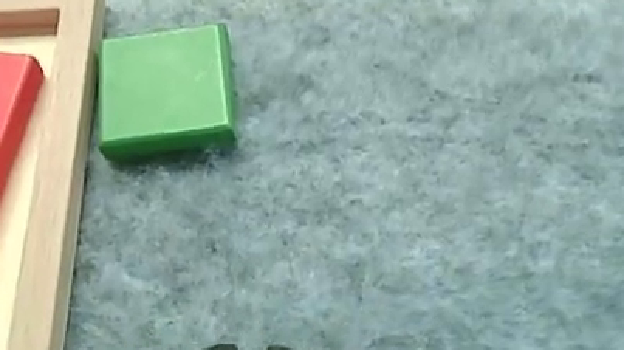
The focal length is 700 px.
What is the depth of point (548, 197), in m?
0.172
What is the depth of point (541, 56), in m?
0.187
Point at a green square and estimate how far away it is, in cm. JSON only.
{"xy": [164, 84], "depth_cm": 18.2}
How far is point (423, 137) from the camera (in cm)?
18.1
